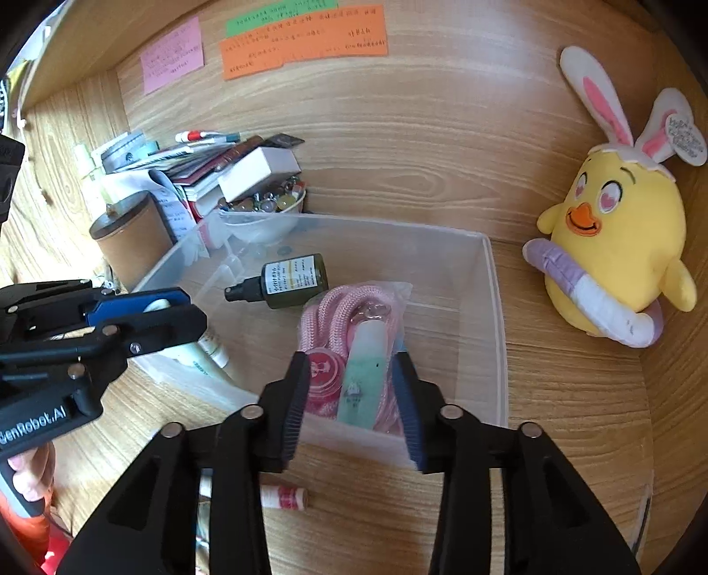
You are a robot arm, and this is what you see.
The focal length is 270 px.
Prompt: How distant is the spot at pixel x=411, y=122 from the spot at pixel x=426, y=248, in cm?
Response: 14.9 centimetres

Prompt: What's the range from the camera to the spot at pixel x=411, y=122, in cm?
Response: 24.2 centimetres

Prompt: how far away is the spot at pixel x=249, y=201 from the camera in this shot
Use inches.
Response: 11.2 inches

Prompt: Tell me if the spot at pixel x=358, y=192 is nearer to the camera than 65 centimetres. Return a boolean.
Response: true

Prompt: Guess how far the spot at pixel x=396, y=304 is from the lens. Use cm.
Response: 19.2 centimetres

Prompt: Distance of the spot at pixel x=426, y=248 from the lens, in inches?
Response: 8.2 inches

